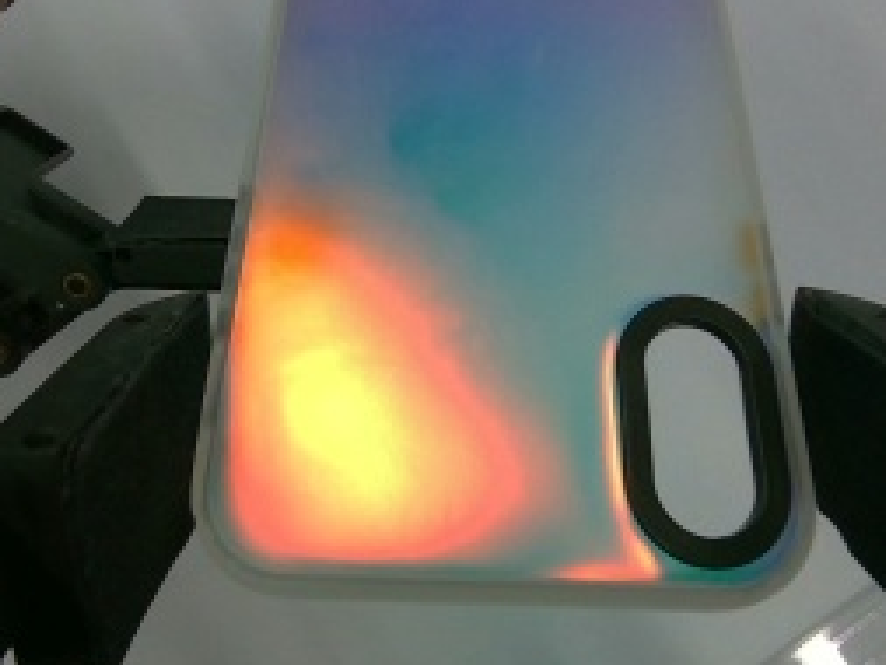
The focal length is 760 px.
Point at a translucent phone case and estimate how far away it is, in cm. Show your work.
Position in the image: (502, 215)
Opposite edges: (236, 236), (765, 236)
Span in the image = 765 - 236 = 529 px
Physical span ≈ 5.9 cm
Depth = focal length · physical span / span in the image = 760 · 5.9 / 529 = 8.5 cm
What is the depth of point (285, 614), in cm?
23.5
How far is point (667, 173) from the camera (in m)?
0.089
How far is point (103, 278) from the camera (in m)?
0.144
